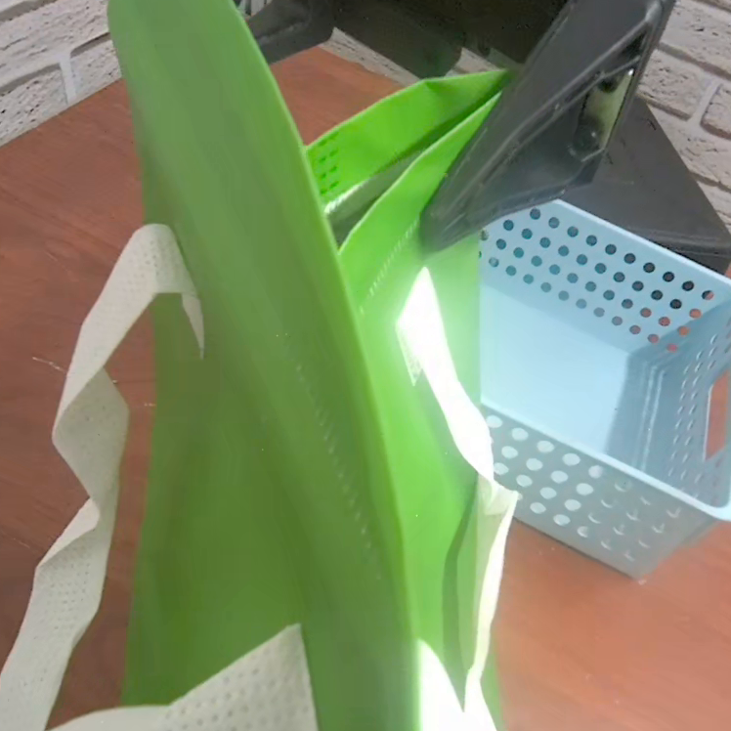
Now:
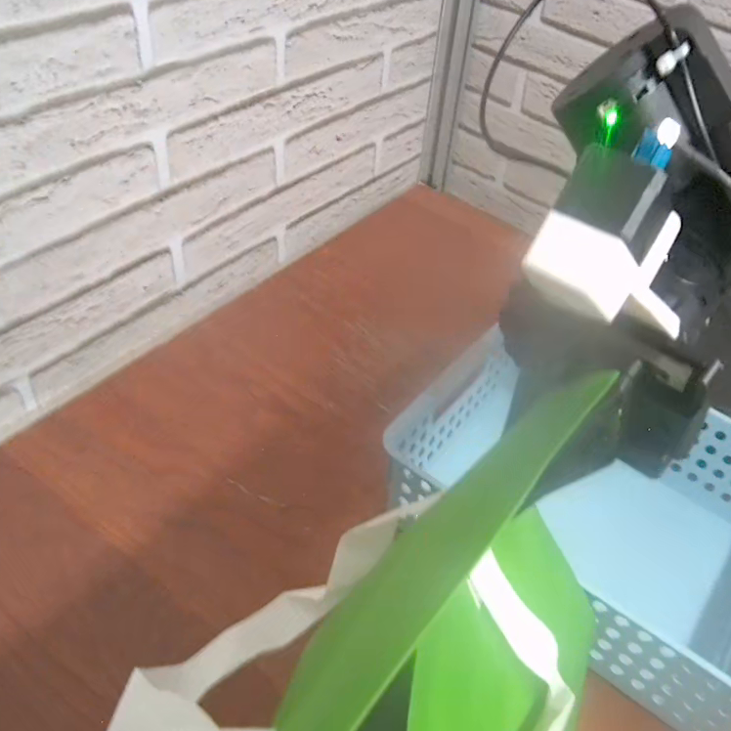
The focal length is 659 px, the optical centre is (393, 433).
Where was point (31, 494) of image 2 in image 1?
out of view
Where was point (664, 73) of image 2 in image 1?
out of view
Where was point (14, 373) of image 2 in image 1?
out of view
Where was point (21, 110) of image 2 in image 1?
out of view
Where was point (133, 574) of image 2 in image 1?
out of view
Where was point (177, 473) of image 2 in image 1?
out of view
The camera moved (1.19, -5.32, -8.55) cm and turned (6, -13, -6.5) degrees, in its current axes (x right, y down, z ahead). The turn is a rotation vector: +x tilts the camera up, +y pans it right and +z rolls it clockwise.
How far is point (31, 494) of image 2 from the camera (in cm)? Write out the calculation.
In image 1: out of view, so can't triangulate
Depth ≈ 50.5 cm
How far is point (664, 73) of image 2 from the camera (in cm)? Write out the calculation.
In image 1: out of view, so can't triangulate
Depth ≈ 30.2 cm
